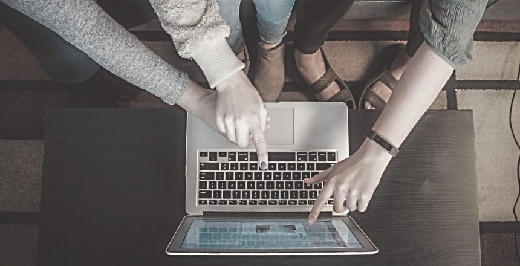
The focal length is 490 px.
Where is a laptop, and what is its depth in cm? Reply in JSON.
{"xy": [269, 192], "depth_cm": 92.4}
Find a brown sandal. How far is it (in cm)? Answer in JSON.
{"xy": [382, 78], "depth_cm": 135.5}
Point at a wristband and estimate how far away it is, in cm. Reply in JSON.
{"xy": [383, 143], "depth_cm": 86.3}
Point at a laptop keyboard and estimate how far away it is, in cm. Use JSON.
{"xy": [258, 182], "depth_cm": 92.6}
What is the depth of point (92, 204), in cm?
92.8
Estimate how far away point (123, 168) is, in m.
0.938
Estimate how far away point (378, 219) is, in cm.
92.6
